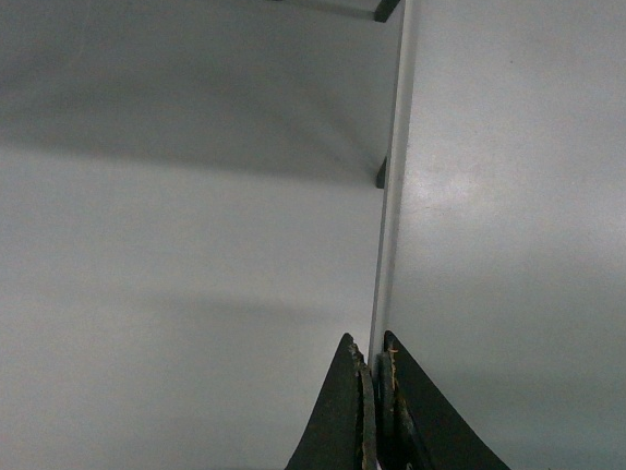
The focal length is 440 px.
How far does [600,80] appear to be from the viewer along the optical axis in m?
0.130

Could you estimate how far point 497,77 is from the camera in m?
0.125

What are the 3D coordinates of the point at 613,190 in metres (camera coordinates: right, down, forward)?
(0.086, -0.013, 0.123)

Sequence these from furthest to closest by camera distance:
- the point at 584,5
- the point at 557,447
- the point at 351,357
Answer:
the point at 584,5
the point at 557,447
the point at 351,357

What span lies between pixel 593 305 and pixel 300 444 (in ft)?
0.309

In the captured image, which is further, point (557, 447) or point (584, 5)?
point (584, 5)

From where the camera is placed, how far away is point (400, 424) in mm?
77

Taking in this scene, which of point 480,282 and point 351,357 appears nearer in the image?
point 351,357

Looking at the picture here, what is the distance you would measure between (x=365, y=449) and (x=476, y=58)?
108mm

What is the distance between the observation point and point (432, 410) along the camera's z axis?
7.2 cm

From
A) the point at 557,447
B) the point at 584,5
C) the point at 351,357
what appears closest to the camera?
the point at 351,357

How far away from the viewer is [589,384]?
0.114 meters

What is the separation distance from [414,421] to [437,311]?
47mm

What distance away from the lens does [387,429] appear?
8.3cm

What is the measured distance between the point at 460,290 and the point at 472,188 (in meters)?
0.028

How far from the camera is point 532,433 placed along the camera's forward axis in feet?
0.353

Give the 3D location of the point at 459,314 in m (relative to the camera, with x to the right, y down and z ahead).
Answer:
(0.038, 0.021, 0.112)

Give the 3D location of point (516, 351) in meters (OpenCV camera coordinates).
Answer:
(0.053, 0.030, 0.111)

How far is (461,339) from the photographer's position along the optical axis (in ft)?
0.364

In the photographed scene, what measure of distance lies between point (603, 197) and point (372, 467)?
100 millimetres

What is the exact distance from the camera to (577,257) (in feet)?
0.382

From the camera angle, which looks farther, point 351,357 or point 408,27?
point 408,27

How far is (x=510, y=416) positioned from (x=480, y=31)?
10.7cm
